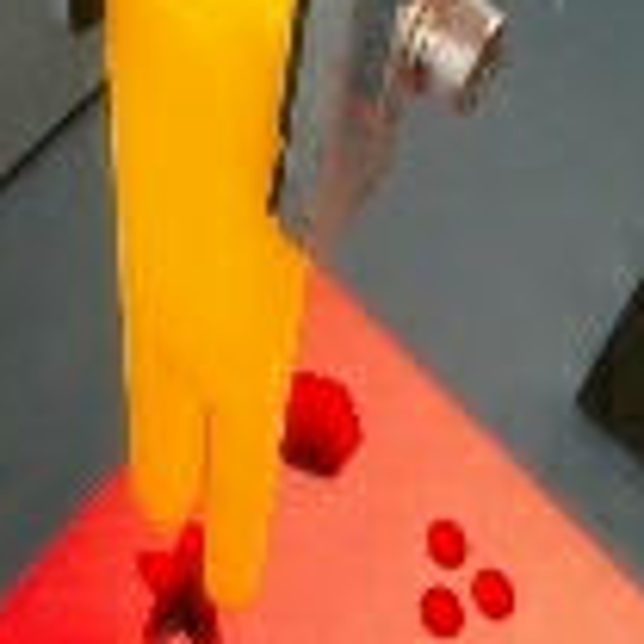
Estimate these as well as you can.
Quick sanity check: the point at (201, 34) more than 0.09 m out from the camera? Yes
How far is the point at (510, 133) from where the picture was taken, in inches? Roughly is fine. The depth is 21 in.
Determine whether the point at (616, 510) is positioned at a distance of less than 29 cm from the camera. No
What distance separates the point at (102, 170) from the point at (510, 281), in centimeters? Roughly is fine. I'd say 20 cm.
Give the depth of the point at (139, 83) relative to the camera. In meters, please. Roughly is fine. Close to 0.16 m.
